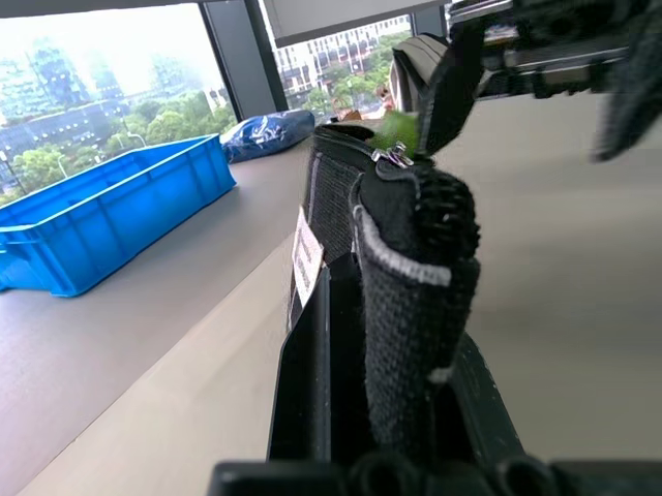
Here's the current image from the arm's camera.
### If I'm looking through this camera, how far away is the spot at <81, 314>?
approximately 37.7 cm

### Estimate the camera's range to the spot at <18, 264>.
approximately 44.1 cm

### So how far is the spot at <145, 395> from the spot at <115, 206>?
approximately 29.2 cm

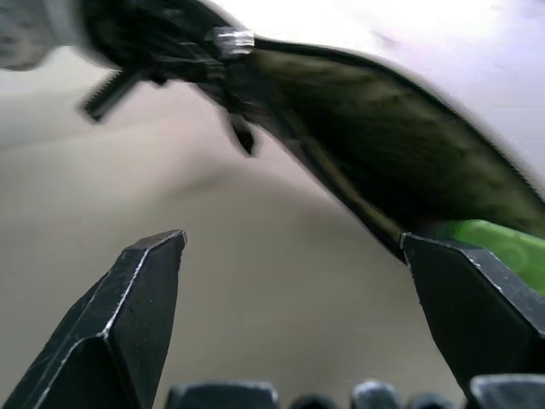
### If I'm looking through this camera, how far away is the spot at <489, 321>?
approximately 6.6 cm

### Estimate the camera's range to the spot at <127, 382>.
approximately 6.2 cm

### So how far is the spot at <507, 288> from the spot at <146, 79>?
approximately 19.8 cm

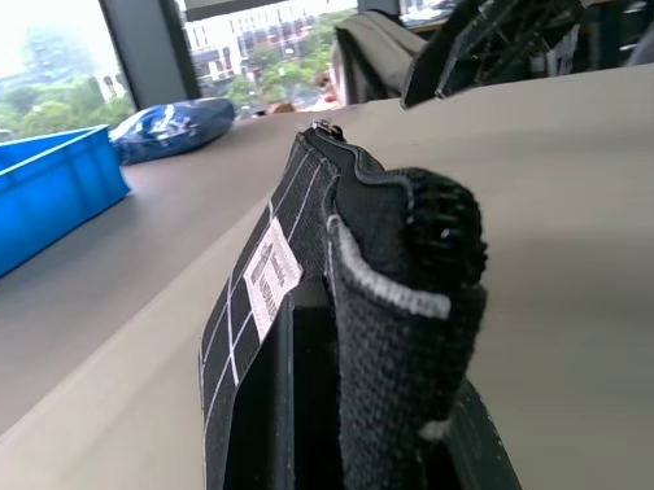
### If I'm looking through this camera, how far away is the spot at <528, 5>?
approximately 25.6 cm

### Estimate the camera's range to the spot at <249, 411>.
approximately 6.6 cm

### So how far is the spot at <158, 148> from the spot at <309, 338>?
approximately 70.2 cm

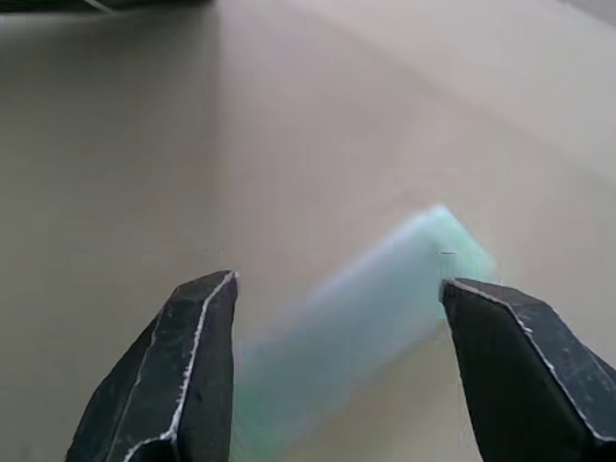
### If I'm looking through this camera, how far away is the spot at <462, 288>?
approximately 9.2 cm

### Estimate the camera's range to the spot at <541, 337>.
approximately 7.1 cm

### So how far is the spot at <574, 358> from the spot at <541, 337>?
approximately 0.5 cm

